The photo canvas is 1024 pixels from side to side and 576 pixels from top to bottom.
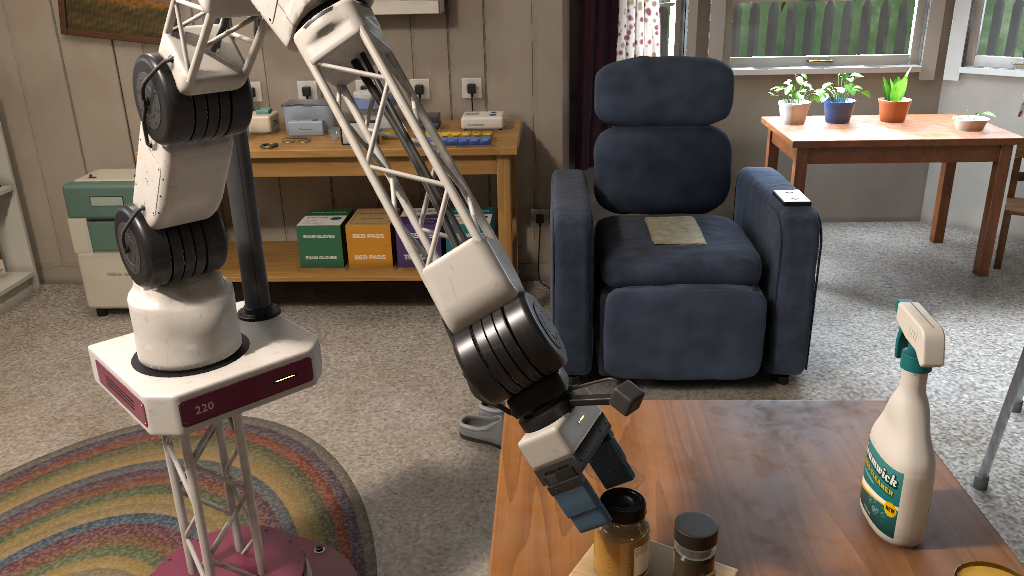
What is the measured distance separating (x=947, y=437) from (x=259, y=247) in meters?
2.081

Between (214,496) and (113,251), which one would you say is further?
(113,251)

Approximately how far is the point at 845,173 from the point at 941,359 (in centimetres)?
387.9

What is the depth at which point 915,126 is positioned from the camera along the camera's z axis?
12.471 ft

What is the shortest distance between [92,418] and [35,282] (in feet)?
4.644

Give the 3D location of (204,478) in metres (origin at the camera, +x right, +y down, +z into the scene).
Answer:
(-0.887, 0.550, 2.446)

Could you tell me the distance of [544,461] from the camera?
0.863 meters

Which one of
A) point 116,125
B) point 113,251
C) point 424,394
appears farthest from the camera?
point 116,125

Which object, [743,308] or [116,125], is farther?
[116,125]

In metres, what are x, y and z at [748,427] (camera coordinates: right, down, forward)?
(0.344, 0.203, 1.233)

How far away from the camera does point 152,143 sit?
132.6cm

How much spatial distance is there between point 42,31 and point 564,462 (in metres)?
3.605

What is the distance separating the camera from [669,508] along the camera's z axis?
1058mm

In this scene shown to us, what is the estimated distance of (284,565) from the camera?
1.848 meters

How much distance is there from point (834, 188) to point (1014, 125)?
866mm

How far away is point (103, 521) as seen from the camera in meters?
2.268

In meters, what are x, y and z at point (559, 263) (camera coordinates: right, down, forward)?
(0.153, -0.079, 2.725)

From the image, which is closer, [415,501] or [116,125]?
[415,501]

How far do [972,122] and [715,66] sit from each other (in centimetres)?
132.6

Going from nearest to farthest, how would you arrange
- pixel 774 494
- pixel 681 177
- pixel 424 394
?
pixel 774 494 → pixel 424 394 → pixel 681 177

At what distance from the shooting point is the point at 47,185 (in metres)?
3.809

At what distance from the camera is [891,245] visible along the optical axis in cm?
421.1

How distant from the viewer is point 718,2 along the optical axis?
419.1 cm
